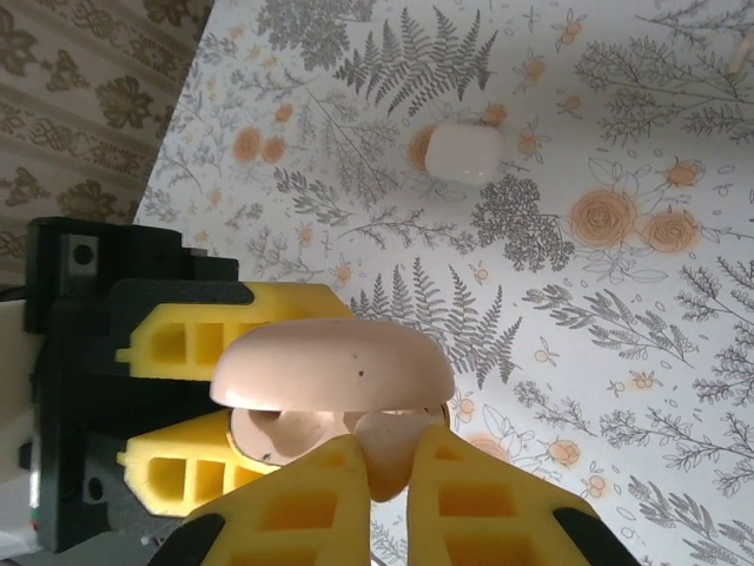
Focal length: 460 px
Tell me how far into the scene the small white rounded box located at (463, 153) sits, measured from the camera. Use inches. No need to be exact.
14 in
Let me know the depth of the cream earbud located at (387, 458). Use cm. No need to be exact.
8 cm
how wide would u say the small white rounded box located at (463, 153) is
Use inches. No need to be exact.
2 in
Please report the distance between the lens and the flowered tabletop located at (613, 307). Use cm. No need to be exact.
31 cm
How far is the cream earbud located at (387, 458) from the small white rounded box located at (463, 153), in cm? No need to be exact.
30 cm
